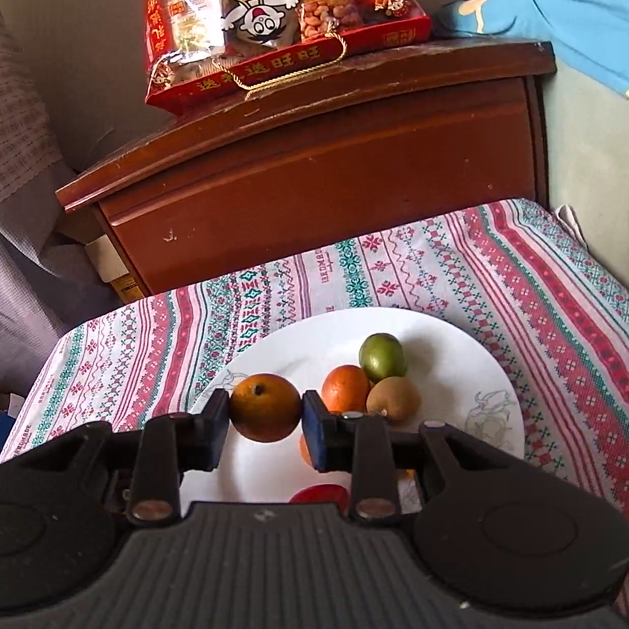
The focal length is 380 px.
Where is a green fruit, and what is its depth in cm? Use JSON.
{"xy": [380, 354], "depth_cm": 21.2}
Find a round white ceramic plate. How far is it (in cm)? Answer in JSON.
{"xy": [465, 390], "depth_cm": 19.2}
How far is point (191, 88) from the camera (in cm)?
46.3
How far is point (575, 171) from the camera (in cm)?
23.3
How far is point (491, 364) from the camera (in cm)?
19.1
